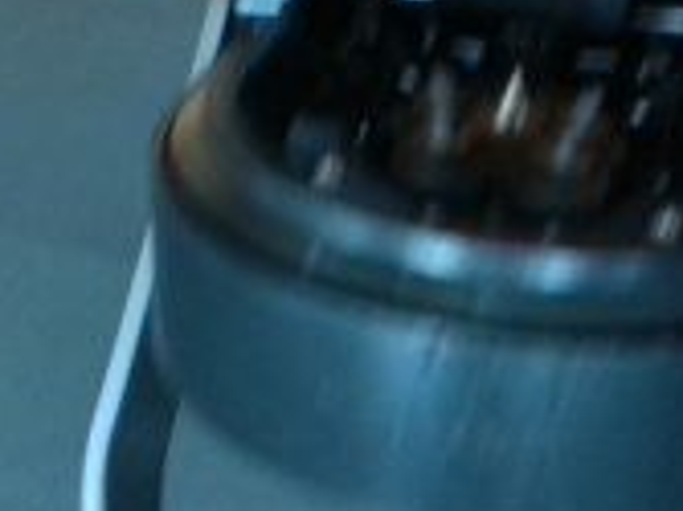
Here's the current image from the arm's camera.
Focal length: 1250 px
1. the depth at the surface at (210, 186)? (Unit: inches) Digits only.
6.6
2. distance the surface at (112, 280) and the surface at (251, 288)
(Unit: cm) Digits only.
37.2
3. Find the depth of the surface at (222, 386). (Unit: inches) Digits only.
6.6
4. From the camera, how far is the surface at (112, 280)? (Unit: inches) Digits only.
20.5
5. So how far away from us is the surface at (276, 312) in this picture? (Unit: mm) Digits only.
156
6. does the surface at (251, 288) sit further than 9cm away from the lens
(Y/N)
Y
